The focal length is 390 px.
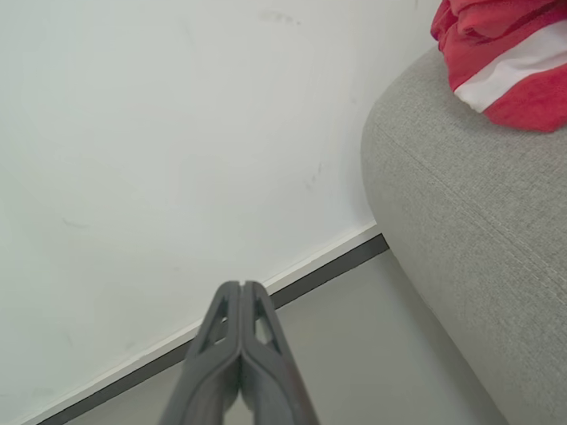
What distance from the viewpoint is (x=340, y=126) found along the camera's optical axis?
1.994ft

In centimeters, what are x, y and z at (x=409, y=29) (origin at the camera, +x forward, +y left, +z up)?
(56.0, -16.4, 24.0)

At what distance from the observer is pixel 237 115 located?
1.877 ft

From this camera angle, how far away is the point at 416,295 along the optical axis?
2.094 ft

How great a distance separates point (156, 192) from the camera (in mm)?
603

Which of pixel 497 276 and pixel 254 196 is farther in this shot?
pixel 254 196

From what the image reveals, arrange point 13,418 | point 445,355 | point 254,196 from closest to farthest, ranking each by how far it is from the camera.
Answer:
point 445,355, point 254,196, point 13,418

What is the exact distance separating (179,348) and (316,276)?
32.2 cm

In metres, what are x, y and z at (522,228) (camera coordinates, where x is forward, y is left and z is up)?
(0.234, -0.136, -0.009)

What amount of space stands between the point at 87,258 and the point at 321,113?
45.0 cm

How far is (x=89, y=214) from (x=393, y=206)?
1.535ft

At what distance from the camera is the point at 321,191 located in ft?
2.15

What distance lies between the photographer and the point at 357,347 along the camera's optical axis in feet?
2.02

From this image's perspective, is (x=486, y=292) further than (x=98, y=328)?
No

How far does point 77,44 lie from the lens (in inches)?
19.34

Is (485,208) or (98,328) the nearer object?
(485,208)

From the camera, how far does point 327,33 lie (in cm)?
54.3

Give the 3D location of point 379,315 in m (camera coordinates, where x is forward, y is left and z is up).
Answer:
(0.644, -0.157, -0.170)

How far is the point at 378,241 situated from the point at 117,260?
18.21 inches

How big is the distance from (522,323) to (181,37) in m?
0.48

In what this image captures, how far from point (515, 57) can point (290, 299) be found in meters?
0.58

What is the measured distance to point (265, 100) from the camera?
56.9 centimetres

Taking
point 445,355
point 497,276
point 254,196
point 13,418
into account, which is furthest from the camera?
point 13,418
